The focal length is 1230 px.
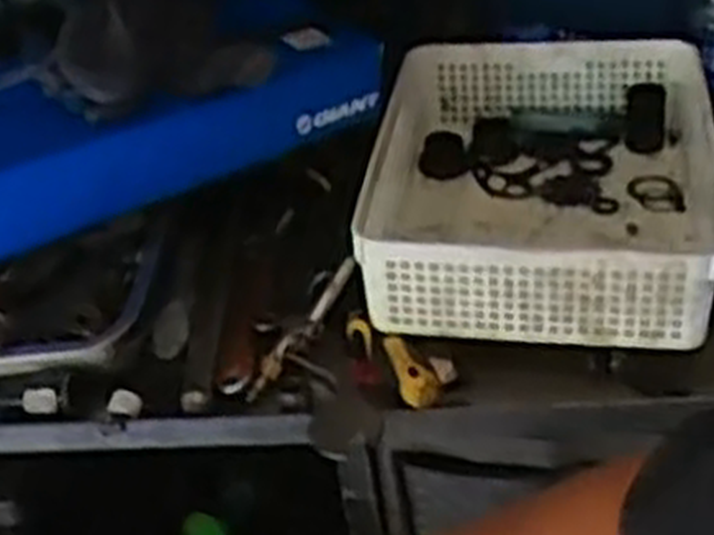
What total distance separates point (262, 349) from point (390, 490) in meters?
0.139

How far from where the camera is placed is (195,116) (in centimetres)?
89.6

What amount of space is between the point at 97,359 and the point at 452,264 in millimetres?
248

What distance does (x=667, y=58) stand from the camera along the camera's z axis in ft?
3.458

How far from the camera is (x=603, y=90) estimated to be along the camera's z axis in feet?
3.526

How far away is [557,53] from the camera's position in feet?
3.524

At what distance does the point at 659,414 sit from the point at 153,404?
0.347m

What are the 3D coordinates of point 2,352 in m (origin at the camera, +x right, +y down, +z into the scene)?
(-0.239, 0.057, 0.815)

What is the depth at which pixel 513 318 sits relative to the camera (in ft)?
2.783

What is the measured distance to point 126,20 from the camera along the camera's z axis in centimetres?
86.4

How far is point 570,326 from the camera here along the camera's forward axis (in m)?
0.845

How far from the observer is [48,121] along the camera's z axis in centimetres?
85.3

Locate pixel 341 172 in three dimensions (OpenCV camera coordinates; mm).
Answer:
(-15, -83, 1068)

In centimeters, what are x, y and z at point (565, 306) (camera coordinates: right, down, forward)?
(13.8, 2.5, 83.4)

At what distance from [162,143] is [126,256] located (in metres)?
0.086

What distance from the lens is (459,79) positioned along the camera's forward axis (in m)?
1.094
